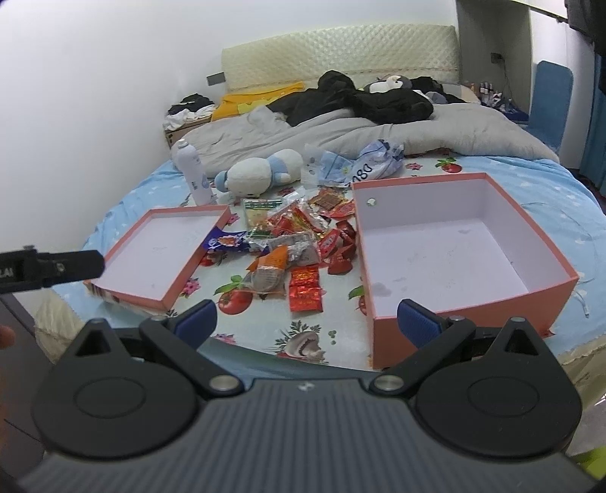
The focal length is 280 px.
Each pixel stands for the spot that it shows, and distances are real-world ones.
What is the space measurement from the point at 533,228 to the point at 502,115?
1014 mm

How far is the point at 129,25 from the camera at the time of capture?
132.4 cm

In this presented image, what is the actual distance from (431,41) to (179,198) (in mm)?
2016

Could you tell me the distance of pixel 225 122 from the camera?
1479 millimetres

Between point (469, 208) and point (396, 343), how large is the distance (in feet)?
1.345

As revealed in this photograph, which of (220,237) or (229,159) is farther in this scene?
(229,159)

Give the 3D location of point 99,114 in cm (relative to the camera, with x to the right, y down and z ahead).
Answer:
(-133.0, -77.2, 130.3)

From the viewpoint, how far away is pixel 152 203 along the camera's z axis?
3.106 feet

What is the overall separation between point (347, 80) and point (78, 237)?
1.752m

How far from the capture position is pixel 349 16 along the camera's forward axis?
1.630 m

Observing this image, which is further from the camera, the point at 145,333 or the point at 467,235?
the point at 467,235

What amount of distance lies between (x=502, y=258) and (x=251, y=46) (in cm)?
219.1

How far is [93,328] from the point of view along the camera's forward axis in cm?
6.6

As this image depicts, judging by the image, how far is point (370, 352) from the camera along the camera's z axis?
383 mm

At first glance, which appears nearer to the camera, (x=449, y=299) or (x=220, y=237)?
(x=449, y=299)

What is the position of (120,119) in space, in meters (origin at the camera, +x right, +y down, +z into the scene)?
(-1.280, -0.792, 1.486)

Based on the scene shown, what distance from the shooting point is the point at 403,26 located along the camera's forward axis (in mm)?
1561

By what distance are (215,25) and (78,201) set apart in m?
1.738

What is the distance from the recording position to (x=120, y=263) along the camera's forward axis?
2.141 ft

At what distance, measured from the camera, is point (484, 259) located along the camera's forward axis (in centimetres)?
47.5

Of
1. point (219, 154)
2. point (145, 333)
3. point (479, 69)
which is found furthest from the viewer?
point (479, 69)

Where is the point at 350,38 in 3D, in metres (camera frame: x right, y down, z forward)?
(0.314, -1.457, 1.698)

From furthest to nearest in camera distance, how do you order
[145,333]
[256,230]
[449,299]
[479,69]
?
[479,69]
[256,230]
[449,299]
[145,333]
